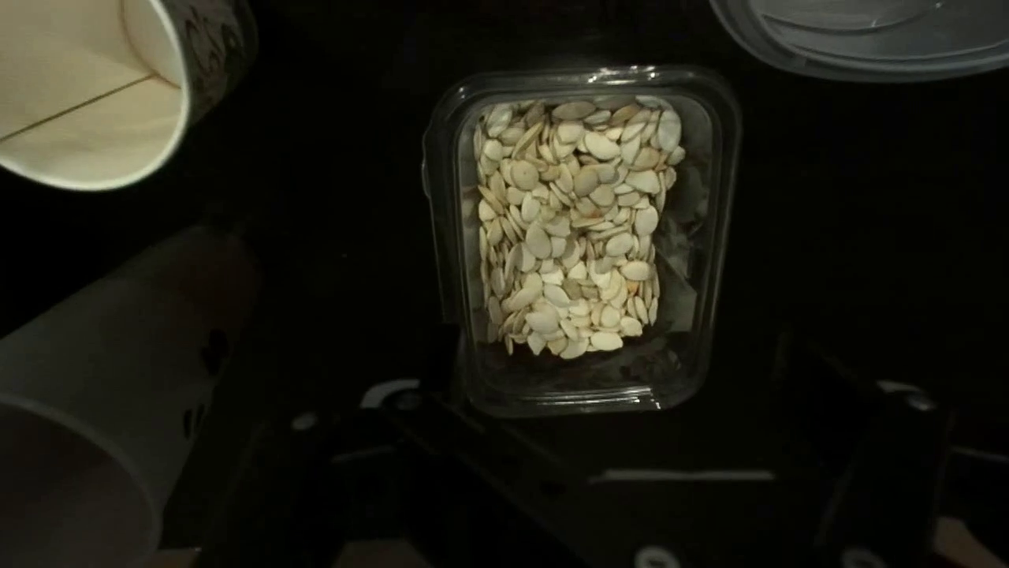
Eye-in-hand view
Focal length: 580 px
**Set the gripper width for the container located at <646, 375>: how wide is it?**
That'd be about 0.137 m.

